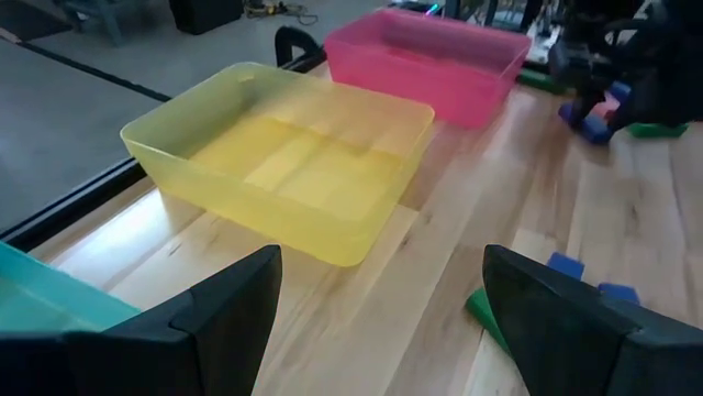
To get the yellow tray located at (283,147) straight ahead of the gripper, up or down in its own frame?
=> For pointing at the yellow tray located at (283,147), the required vertical shift in the end effector's frame is down.
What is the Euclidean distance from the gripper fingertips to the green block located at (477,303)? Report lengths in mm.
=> Measured at the fingertips, my distance to the green block located at (477,303) is 184 mm.
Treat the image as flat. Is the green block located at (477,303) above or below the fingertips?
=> The green block located at (477,303) appears below the fingertips in the image.
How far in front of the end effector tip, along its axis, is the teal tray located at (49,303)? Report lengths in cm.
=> Only counting the approach direction, the teal tray located at (49,303) is forward of the fingertip plane by 13.0 cm.
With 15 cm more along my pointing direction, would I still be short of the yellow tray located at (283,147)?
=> Yes
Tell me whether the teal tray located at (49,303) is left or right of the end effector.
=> Compared with the jaws, the teal tray located at (49,303) is off to the left.
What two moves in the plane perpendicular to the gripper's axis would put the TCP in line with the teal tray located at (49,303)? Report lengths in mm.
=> Aligning the claw with the teal tray located at (49,303) in the gripper's frame takes 244 mm left and 110 mm down.
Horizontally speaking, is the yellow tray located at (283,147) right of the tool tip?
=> No
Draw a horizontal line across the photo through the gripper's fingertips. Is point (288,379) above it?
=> No.
